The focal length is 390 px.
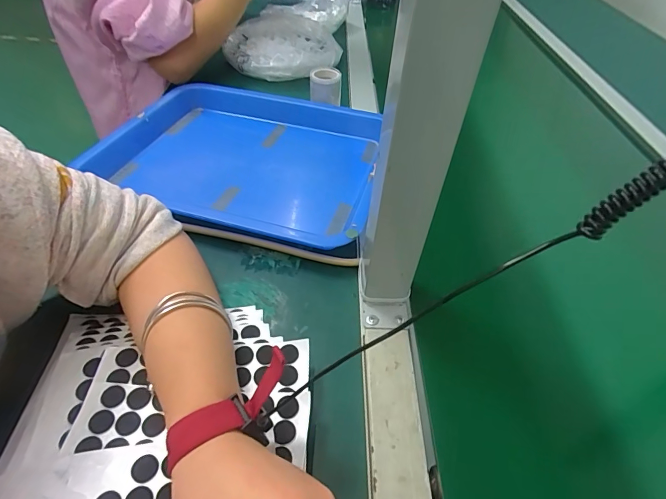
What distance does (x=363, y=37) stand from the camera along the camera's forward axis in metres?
0.851

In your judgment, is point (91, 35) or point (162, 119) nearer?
point (162, 119)

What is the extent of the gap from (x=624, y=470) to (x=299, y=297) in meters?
0.519

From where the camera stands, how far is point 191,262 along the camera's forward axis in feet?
1.022

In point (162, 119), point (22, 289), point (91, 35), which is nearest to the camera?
point (22, 289)

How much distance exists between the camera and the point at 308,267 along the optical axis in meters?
0.382

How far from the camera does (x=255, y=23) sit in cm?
71.3

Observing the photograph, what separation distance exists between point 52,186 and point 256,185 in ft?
0.776

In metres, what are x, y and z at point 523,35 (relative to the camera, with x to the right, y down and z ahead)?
(0.408, -0.456, 0.815)

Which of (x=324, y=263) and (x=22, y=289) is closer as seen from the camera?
(x=22, y=289)

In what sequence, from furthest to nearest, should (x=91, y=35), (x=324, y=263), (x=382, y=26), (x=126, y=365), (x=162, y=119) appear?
(x=382, y=26) → (x=91, y=35) → (x=162, y=119) → (x=324, y=263) → (x=126, y=365)

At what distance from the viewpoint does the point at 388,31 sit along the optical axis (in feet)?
3.246

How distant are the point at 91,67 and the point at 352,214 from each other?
51.3 cm

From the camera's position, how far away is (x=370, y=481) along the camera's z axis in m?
0.255

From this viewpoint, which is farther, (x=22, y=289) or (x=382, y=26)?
(x=382, y=26)

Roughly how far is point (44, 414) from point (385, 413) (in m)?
0.233

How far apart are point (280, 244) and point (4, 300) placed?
212 mm

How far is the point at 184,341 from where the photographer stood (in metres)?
0.243

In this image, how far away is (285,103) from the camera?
1.799 ft

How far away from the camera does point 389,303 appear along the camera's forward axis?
0.349 meters

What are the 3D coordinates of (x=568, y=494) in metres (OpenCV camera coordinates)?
(0.344, 0.357, 0.551)

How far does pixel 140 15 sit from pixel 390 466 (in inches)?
24.02

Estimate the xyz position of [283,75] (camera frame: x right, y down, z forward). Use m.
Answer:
(-0.079, -0.282, 0.632)
